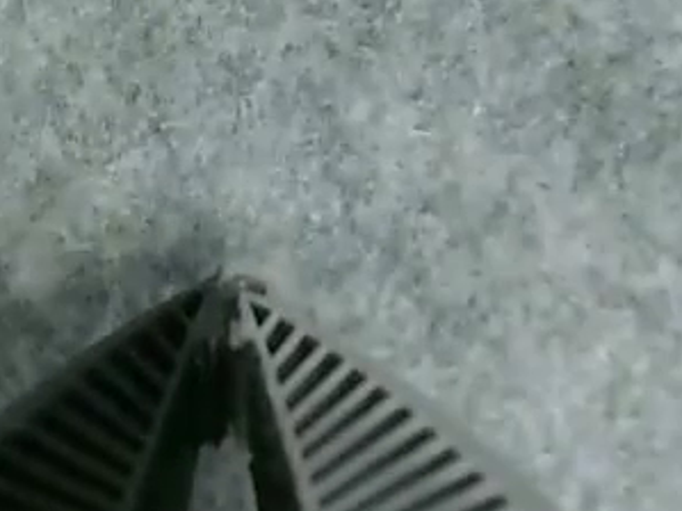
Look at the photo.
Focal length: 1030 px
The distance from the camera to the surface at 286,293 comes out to 0.131 m.
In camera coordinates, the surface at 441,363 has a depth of 0.129 m.
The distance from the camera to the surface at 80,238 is 0.133 m.
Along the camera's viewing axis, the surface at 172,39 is 0.131 m out.
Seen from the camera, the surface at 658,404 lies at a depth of 0.126 m.
